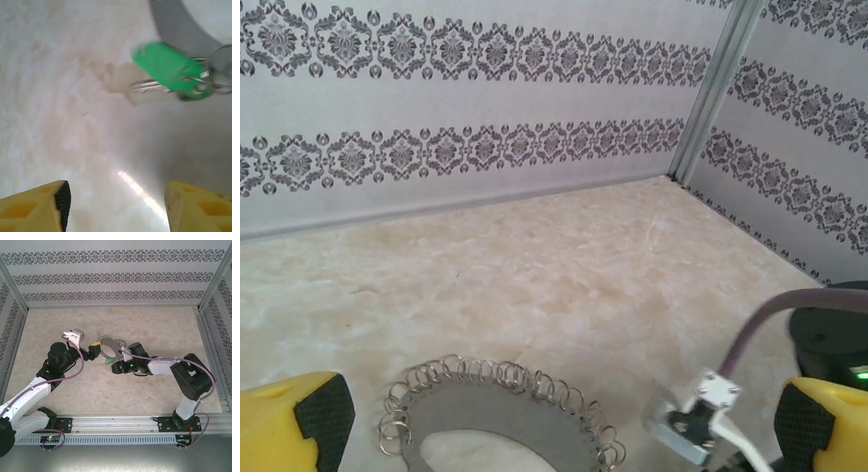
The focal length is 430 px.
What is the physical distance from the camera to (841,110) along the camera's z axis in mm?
657

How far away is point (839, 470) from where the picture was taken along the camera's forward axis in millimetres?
74

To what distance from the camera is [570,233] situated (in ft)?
2.019

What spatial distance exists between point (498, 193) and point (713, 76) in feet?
1.534

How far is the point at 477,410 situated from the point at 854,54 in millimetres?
715

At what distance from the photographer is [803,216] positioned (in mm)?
732

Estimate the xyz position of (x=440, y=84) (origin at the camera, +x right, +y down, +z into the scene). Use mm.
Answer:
(-140, -188, 533)

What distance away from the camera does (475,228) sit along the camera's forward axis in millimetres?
578

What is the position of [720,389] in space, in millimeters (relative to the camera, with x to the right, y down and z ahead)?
(96, 88, 242)

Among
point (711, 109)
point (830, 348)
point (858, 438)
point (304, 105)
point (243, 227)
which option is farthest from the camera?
point (711, 109)

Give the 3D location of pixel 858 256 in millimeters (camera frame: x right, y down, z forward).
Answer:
(487, 33, 671)

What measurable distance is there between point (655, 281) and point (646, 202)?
214mm

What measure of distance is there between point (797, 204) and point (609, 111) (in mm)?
365

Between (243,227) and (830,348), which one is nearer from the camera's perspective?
(830,348)

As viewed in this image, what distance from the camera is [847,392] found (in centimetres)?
8.1

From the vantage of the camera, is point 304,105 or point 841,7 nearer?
point 304,105

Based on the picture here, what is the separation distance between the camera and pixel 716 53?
77.9cm

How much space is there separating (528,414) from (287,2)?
441mm

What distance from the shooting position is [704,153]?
34.23 inches

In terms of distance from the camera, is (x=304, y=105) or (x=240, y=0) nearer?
(x=240, y=0)

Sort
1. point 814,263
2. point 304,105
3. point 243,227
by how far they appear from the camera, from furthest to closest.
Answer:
point 814,263 > point 243,227 > point 304,105

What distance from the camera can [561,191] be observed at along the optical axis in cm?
74.6

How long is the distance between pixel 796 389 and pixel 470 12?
533 millimetres
